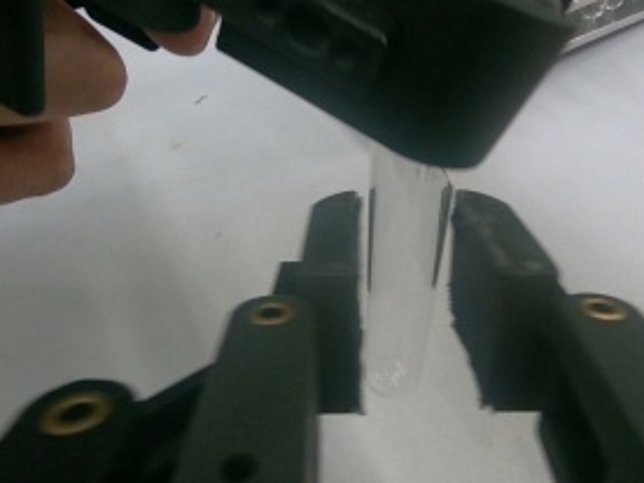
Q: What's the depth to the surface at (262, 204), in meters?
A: 0.242 meters
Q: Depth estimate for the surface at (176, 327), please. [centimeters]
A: 20.3 centimeters
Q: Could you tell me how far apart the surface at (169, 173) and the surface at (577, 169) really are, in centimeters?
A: 20.3 centimeters
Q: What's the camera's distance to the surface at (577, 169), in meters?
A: 0.240 meters
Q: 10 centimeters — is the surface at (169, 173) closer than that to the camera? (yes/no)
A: No
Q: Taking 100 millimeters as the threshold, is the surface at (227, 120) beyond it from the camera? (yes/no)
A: Yes
